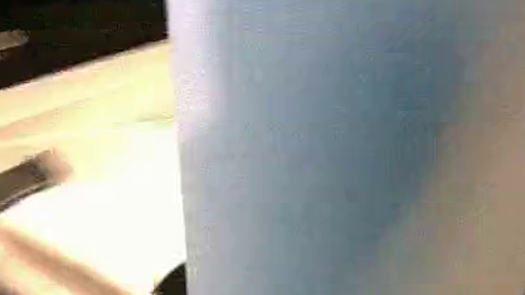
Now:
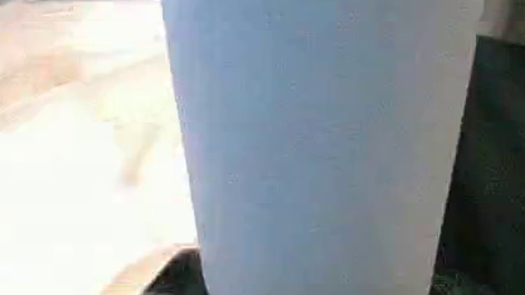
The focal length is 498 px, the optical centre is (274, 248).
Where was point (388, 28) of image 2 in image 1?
moved
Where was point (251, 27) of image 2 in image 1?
moved
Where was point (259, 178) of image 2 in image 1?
moved
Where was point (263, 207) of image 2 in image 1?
moved
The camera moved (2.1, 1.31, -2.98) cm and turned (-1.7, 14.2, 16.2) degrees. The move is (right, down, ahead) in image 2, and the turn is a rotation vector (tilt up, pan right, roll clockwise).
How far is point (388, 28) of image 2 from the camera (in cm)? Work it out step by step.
Same point in image 1: it moved, so can't triangulate
Estimated depth ≈ 4.7 cm
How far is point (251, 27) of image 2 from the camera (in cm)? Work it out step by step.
Same point in image 1: it moved, so can't triangulate
Estimated depth ≈ 4.7 cm
